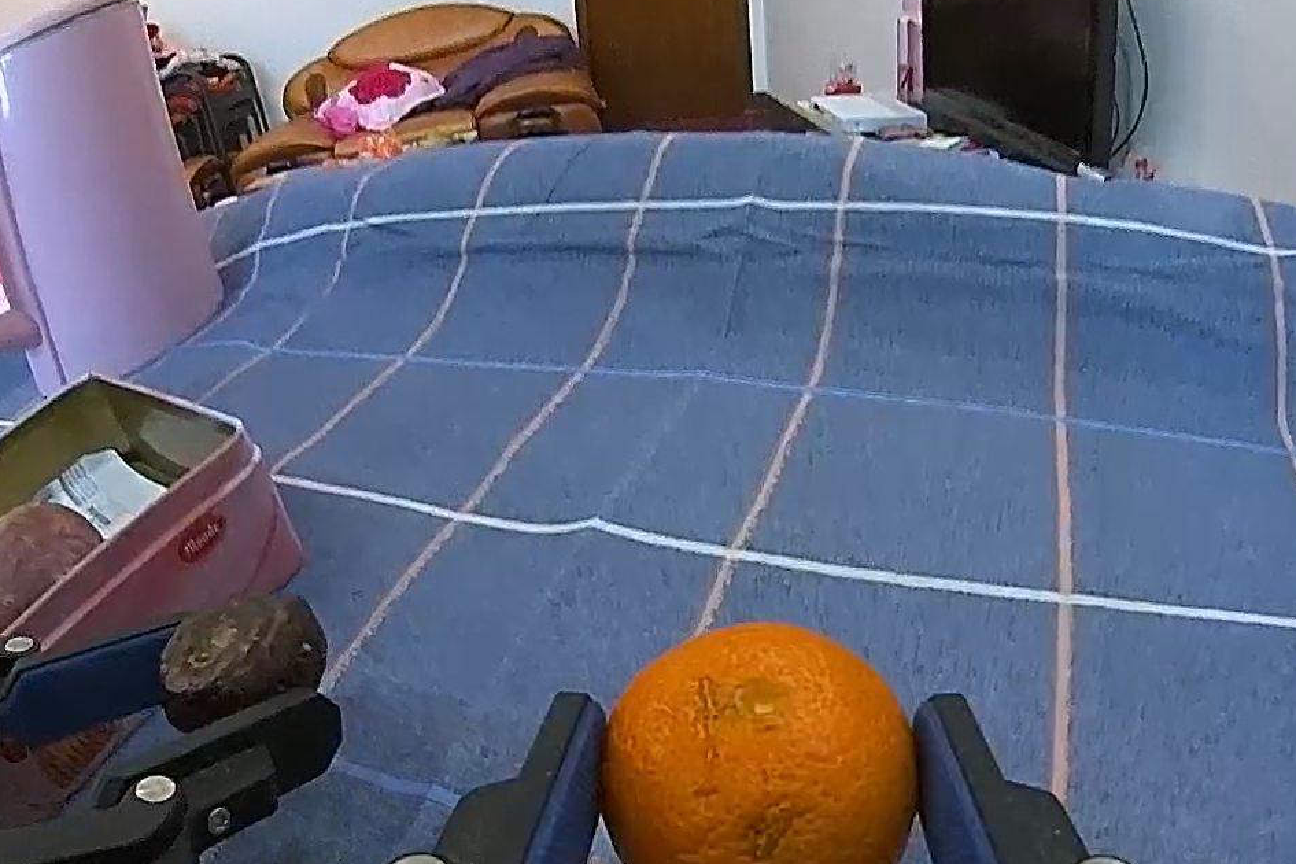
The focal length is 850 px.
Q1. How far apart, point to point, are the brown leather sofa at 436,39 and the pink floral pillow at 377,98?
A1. 51.9 centimeters

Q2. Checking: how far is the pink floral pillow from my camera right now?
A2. 290.2 centimeters

